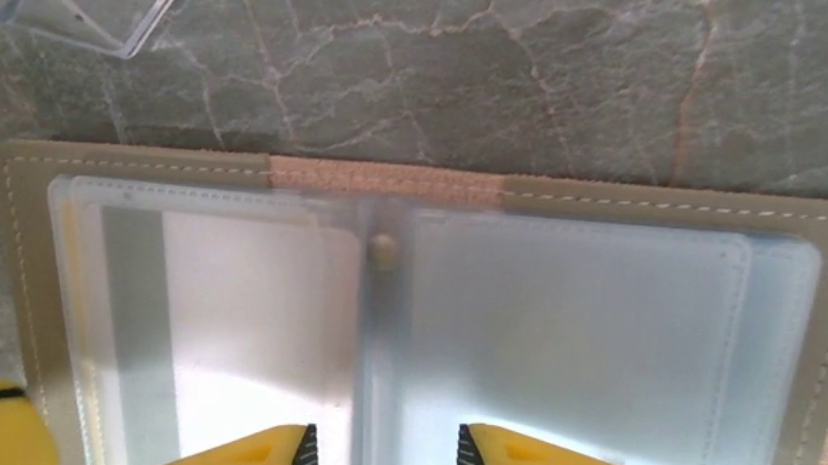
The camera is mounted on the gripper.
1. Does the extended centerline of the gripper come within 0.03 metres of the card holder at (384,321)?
yes
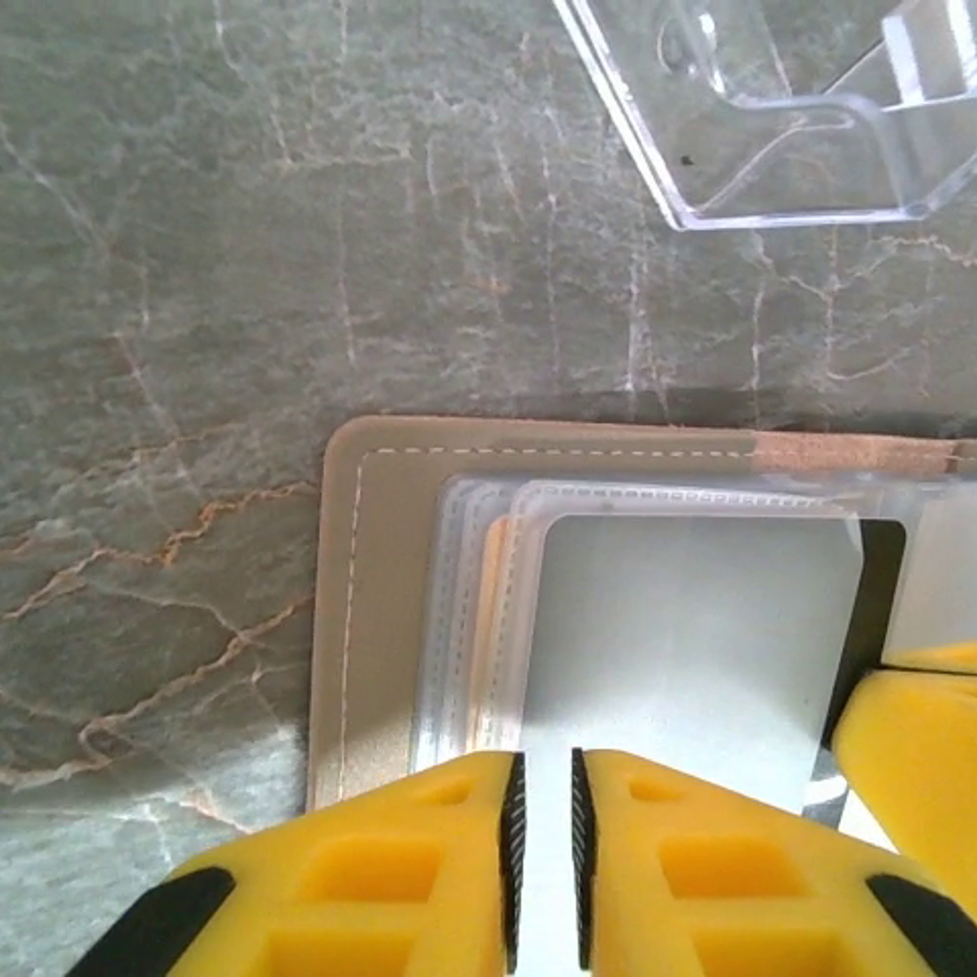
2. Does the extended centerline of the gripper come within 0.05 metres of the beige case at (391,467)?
yes
